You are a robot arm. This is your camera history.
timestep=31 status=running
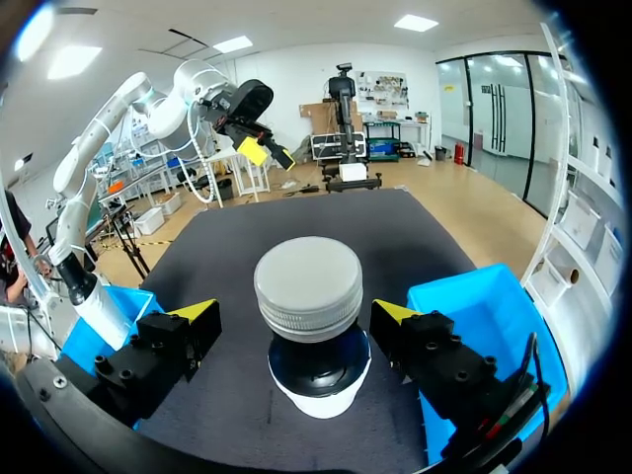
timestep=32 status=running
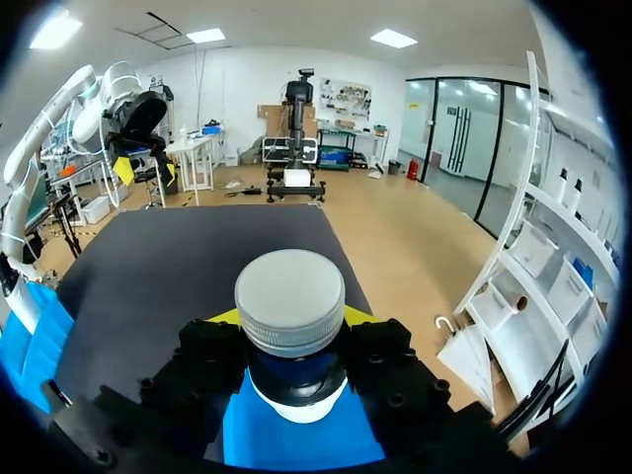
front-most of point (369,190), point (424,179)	point (369,190)
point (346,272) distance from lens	0.38m
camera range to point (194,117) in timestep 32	3.24m
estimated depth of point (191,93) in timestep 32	2.96m
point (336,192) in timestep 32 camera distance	2.79m
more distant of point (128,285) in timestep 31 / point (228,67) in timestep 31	point (228,67) in timestep 31
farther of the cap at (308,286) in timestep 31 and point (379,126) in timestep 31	point (379,126) in timestep 31
